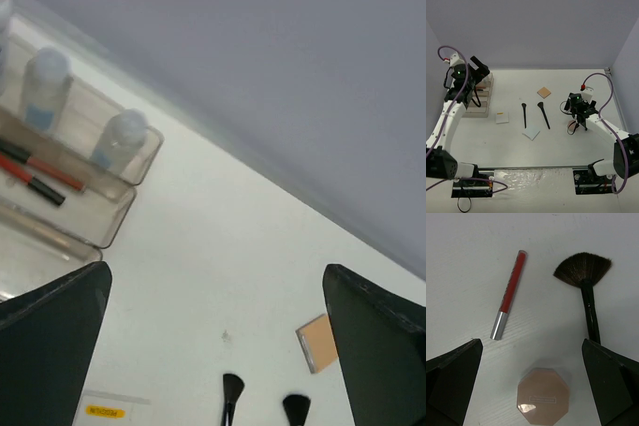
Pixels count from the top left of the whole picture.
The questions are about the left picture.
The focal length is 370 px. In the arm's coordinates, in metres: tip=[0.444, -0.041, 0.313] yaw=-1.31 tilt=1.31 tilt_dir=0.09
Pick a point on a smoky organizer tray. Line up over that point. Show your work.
Smoky organizer tray: at (112, 218)
Going straight down, the gripper lands at: (69, 330)
Gap right in the image ≈ 0.027 m
Gap up in the image ≈ 0.131 m
Image right, in the arm's axes = (cos(yaw), sin(yaw)) = (cos(-1.31), sin(-1.31)) = (0.258, -0.966)
Image up, in the arm's axes = (-sin(yaw), cos(yaw)) = (0.966, 0.258)
Move = gap right × image right + gap up × image up = 0.027 × (0.258, -0.966) + 0.131 × (0.966, 0.258) = (0.134, 0.008) m
Target = tip + move = (0.444, -0.041) + (0.134, 0.008) = (0.578, -0.033) m
Length of the move = √(0.134² + 0.008²) = 0.134 m
Lined up before moving (within 0.02 m)? 0.134 ≥ 0.02, so no
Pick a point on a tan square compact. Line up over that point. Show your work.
Tan square compact: at (318, 343)
Going straight down, the gripper lands at: (69, 330)
Gap right in the image ≈ 0.347 m
Gap up in the image ≈ 0.004 m
Image right, in the arm's axes = (cos(yaw), sin(yaw)) = (cos(-1.31), sin(-1.31)) = (0.258, -0.966)
Image up, in the arm's axes = (-sin(yaw), cos(yaw)) = (0.966, 0.258)
Move = gap right × image right + gap up × image up = 0.347 × (0.258, -0.966) + 0.004 × (0.966, 0.258) = (0.093, -0.334) m
Target = tip + move = (0.444, -0.041) + (0.093, -0.334) = (0.537, -0.375) m
Length of the move = √(0.093² + (-0.334)²) = 0.347 m
Lined up before moving (within 0.02 m)? 0.347 ≥ 0.02, so no
